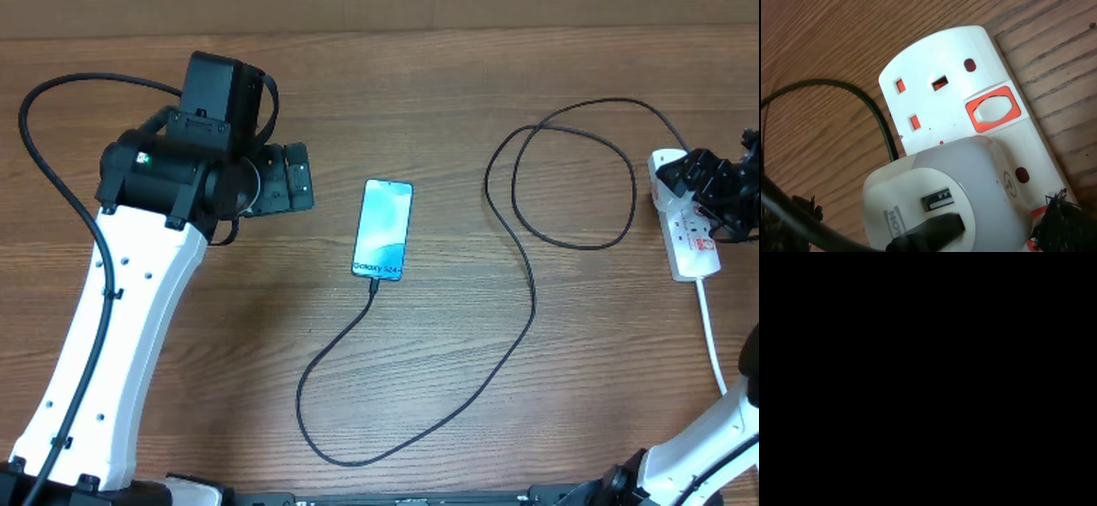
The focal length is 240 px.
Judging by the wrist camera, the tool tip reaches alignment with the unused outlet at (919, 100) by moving up.
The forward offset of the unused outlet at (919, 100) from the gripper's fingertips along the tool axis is 4.7 centimetres.
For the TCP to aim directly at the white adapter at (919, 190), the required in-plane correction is 0.4 centimetres left and 1.2 centimetres up.
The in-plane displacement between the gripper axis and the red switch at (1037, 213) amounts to 4.4 centimetres right and 0.5 centimetres down.
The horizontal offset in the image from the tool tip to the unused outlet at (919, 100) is 0.6 centimetres left.
